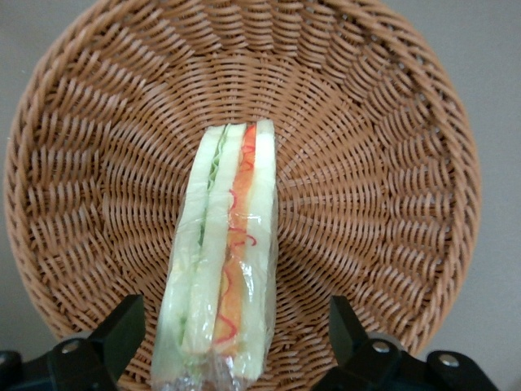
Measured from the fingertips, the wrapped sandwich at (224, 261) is 2.9 centimetres away.
